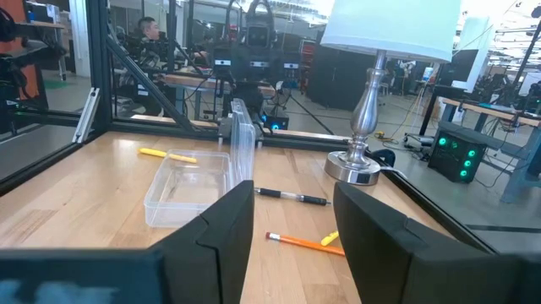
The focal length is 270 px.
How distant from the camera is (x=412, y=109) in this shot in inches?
160.45

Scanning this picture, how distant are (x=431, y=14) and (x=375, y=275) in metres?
0.551

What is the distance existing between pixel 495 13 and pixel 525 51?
527mm

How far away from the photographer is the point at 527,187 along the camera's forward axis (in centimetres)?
319.7

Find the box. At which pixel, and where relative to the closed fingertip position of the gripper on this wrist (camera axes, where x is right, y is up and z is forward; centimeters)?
(190, 187), offset (-15.5, -4.6, 39.0)

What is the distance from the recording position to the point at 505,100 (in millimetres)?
2557

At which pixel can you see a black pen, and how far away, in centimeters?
(292,197), 51.4 centimeters

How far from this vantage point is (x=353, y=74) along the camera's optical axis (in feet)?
13.476

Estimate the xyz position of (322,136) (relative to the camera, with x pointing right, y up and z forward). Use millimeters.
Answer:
(170, 53, 897)

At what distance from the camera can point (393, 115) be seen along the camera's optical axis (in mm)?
4135

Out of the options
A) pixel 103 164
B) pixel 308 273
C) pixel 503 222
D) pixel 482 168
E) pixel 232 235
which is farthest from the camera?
pixel 482 168

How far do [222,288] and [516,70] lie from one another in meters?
3.535

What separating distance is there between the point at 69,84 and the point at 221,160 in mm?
3934

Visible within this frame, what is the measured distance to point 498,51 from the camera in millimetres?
2895

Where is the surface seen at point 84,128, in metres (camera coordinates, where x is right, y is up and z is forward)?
(-0.427, 0.055, 0.626)

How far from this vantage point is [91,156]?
0.562m

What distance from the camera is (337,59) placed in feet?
13.311

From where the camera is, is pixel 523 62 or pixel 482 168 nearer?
pixel 523 62

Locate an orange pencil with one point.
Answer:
(304, 242)

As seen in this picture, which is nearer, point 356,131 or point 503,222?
point 356,131
